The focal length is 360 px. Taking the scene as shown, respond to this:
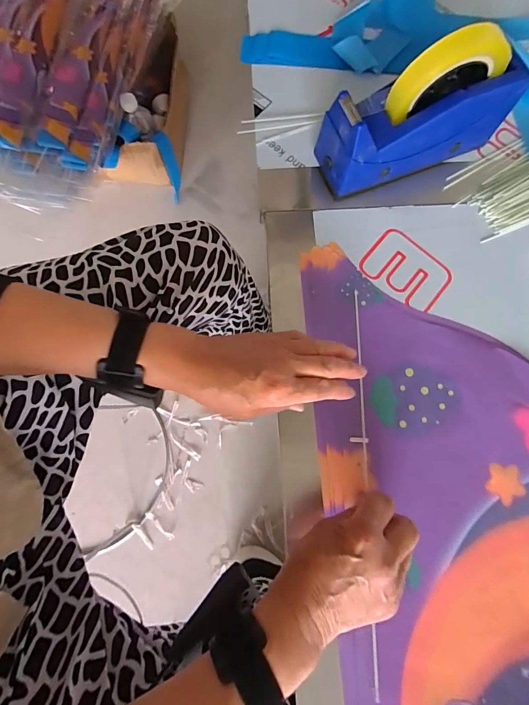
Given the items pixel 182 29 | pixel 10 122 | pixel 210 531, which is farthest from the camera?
pixel 182 29

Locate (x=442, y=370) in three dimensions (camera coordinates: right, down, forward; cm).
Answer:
(18.7, 1.6, 37.5)

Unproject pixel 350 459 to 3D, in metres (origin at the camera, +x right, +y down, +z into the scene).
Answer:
(0.085, 0.102, 0.365)

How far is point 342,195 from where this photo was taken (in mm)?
399

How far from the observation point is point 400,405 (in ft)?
1.219

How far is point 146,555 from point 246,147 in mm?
970

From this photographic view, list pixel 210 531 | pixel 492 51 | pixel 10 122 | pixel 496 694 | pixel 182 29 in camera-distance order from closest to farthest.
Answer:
pixel 492 51, pixel 496 694, pixel 10 122, pixel 210 531, pixel 182 29

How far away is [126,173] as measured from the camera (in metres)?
0.810

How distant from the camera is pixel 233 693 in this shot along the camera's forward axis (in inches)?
9.69

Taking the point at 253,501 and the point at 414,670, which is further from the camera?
the point at 253,501

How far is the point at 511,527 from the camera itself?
0.355 metres

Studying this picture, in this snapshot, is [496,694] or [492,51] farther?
[496,694]

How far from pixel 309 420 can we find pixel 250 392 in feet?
1.341

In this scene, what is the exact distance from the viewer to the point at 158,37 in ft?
2.422

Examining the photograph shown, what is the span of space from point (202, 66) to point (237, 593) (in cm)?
127.2

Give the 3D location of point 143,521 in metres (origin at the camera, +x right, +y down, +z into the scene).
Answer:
(-0.247, 0.339, 0.780)

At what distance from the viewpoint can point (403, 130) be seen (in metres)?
0.339

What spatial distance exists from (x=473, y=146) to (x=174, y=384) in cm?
43.9

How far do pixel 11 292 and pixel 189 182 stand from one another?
760 millimetres

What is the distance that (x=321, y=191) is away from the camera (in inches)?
16.42

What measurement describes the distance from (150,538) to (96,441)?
230 mm

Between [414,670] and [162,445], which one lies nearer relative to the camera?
[414,670]

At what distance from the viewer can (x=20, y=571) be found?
0.338 metres
